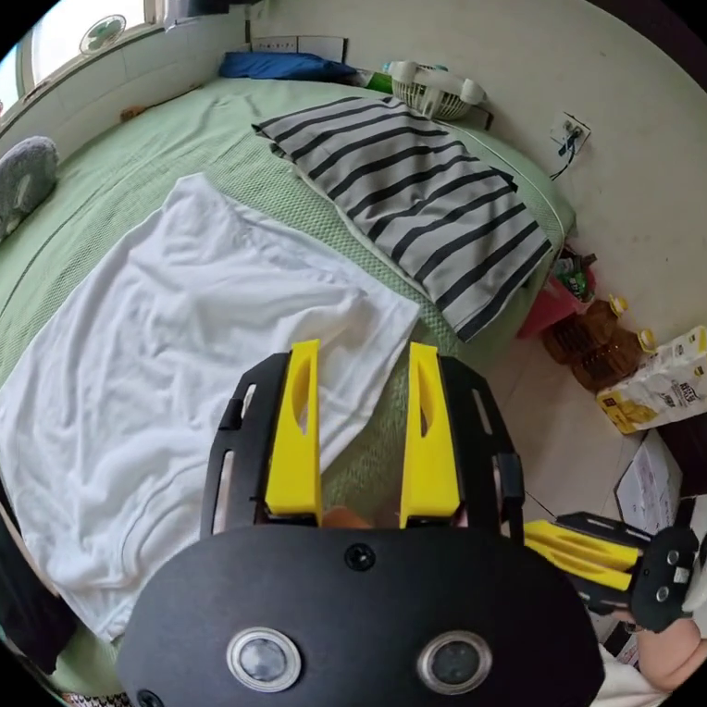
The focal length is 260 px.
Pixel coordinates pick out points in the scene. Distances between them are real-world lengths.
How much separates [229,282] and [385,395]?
203mm

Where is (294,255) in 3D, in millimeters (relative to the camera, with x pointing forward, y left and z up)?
(285, 69, 113)

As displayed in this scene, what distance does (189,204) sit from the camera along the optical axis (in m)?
0.309

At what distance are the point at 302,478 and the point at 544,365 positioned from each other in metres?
1.121

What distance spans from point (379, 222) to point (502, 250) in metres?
0.157

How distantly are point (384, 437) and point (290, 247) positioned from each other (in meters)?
0.238

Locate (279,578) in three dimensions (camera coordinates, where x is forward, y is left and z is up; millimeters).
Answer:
(41, 16, -47)

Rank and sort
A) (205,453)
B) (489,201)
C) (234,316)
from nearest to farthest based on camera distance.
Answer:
(205,453) → (234,316) → (489,201)

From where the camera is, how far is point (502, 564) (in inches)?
1.58

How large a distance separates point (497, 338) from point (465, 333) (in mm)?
126

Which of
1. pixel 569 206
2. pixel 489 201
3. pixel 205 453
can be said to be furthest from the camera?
pixel 569 206

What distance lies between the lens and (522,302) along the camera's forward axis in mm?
348

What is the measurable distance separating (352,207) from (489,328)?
23.1 cm

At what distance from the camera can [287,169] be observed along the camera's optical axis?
0.350 metres

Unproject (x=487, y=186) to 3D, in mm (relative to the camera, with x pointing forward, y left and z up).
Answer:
(309, -197, 251)

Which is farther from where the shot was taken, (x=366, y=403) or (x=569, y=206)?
(x=569, y=206)

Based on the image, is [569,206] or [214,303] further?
[569,206]

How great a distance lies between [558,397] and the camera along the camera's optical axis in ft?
2.716

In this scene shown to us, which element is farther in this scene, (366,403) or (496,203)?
(496,203)

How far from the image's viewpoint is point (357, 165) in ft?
0.866

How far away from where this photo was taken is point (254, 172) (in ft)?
1.127

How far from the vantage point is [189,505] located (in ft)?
0.615

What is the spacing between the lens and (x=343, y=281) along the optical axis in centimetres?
27.0
